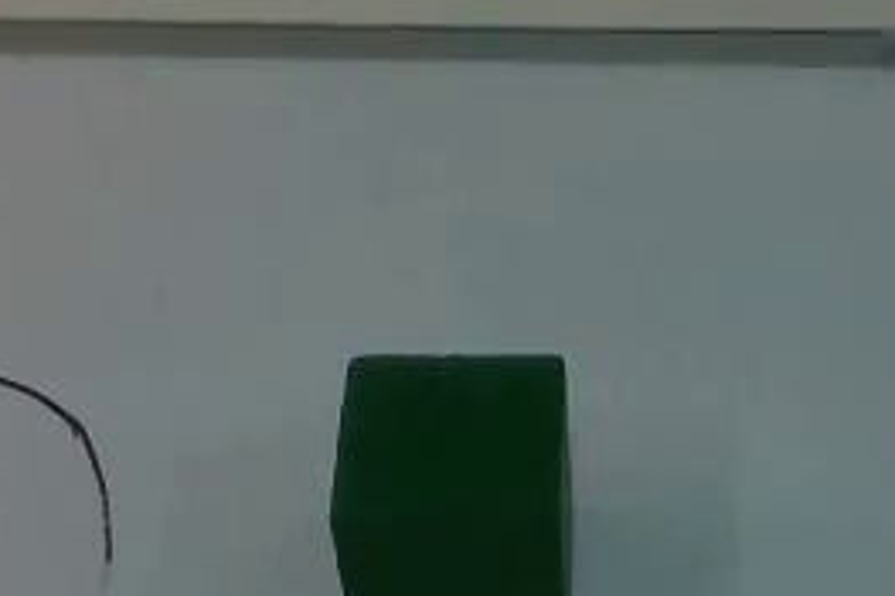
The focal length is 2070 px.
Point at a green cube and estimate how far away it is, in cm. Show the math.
Position in the image: (461, 498)
Edges: (331, 507), (570, 507)
Apparent size = 570 - 331 = 239 px
Real size ≈ 4.9 cm
Depth = focal length × real size / apparent size = 2070 × 4.9 / 239 = 42.4 cm
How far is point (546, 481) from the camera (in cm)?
43.4
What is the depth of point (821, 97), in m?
0.593
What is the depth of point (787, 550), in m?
0.488
